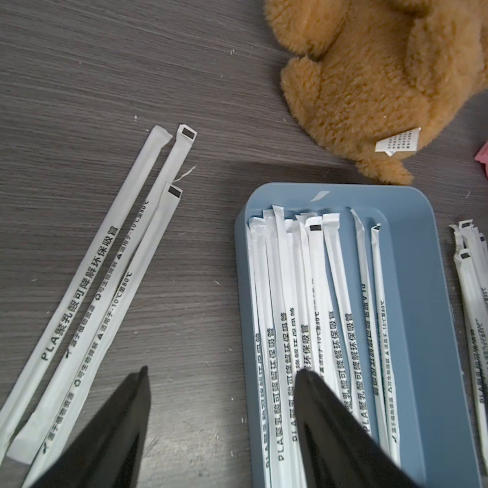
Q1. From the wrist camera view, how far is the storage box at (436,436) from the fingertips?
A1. 25.4 cm

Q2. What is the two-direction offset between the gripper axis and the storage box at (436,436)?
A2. right by 18.6 cm, then down by 15.8 cm

